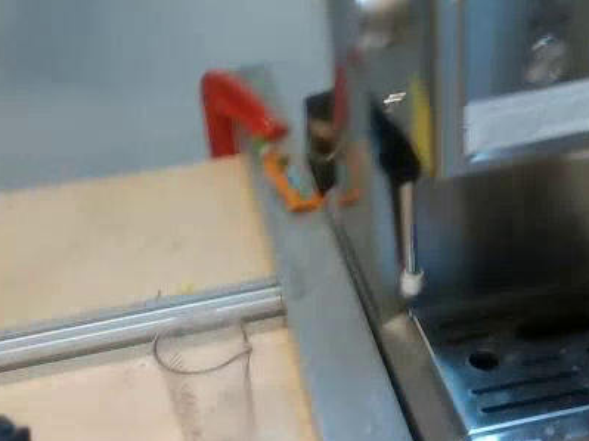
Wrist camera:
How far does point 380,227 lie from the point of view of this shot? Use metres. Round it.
0.55 metres

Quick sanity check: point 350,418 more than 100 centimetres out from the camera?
no

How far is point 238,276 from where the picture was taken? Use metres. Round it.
0.73 metres

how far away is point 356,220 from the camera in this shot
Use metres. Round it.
0.63 metres

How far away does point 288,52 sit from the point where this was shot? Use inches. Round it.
57 inches

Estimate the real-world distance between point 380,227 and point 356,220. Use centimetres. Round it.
7 centimetres

